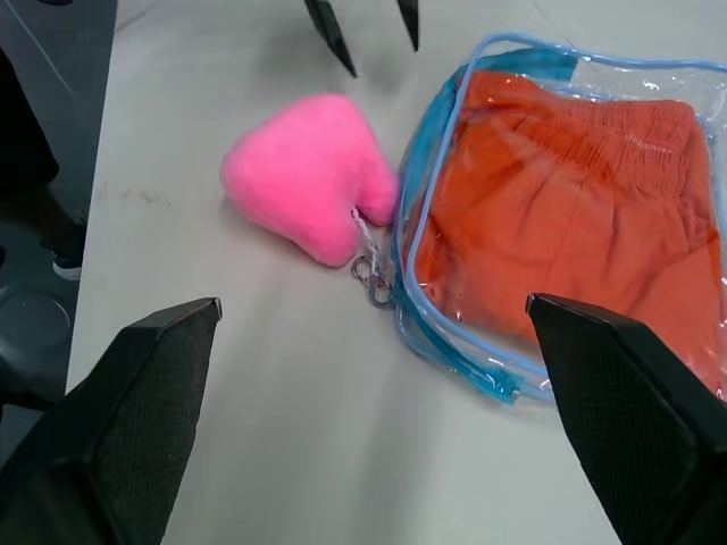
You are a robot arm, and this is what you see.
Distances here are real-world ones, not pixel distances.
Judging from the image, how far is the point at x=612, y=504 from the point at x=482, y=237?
approximately 18.3 centimeters
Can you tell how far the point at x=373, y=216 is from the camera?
approximately 26.0 centimeters
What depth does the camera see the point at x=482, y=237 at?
approximately 24.3 centimeters
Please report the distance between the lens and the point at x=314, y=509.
approximately 18.4 centimeters
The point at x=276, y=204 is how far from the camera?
approximately 22.6 centimeters
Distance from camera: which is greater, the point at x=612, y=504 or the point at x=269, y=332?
the point at x=269, y=332
